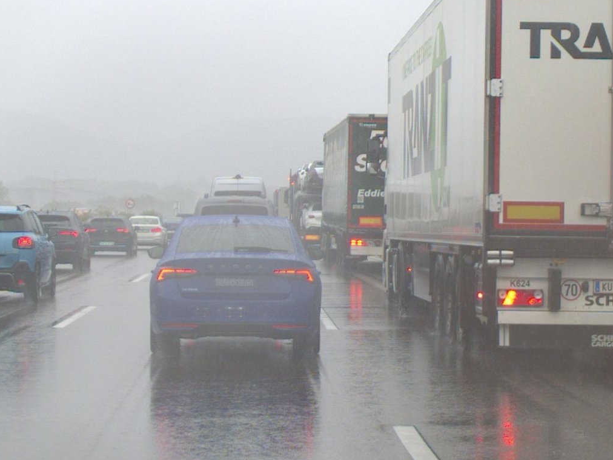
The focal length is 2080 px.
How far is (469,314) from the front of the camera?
748 inches

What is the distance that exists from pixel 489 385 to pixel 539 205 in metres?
1.69

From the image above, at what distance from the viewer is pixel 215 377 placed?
20.3m

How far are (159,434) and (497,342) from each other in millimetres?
3570

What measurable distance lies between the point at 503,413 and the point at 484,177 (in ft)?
7.00

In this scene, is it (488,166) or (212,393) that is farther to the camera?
(212,393)

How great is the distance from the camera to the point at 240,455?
2026 cm

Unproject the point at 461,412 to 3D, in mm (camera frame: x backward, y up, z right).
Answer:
(-18897, -1647, 1411)

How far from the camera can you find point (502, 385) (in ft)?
62.0

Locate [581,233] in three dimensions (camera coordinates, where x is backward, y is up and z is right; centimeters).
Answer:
(-1892, -2, 250)

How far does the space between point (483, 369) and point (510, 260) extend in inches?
41.1

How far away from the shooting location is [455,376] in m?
18.9

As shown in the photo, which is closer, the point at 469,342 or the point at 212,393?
the point at 469,342

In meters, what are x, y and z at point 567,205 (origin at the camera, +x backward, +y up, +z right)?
(-18.93, 0.22, 2.37)

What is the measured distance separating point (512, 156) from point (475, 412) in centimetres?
233

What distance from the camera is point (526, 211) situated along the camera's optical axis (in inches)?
745

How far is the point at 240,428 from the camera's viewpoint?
798 inches

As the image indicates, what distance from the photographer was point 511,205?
1892 centimetres

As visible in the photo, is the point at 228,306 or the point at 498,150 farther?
the point at 228,306

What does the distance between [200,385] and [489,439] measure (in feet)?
10.2

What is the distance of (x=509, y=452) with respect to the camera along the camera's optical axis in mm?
18851
